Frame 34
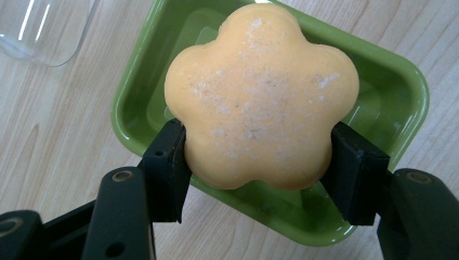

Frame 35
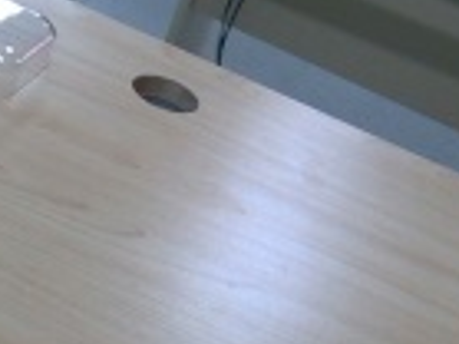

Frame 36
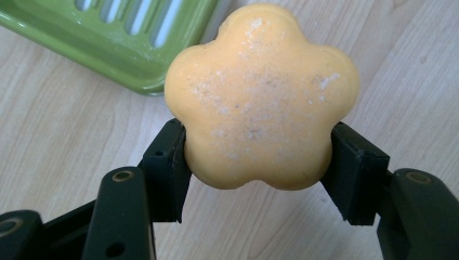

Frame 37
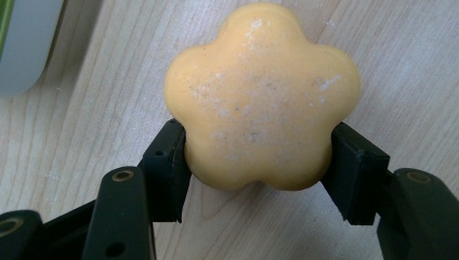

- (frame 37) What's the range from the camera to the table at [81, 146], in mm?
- 111 millimeters
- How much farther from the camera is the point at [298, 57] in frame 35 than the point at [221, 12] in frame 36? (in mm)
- 1341 millimeters
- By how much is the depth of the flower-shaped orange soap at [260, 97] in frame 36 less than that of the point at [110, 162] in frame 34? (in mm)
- 93 millimeters
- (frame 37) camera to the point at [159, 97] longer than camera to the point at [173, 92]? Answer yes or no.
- Yes
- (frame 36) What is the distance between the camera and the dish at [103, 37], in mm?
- 140 millimeters
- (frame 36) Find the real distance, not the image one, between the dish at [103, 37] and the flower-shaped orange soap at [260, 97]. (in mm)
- 124 millimeters
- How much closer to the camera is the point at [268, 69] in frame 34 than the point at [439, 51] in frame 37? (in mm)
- 36 millimeters
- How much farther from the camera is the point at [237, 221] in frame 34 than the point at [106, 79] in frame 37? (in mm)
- 41 millimeters
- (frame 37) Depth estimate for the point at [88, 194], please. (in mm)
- 116 millimeters
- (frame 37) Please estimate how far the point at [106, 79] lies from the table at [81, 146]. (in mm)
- 35 millimeters
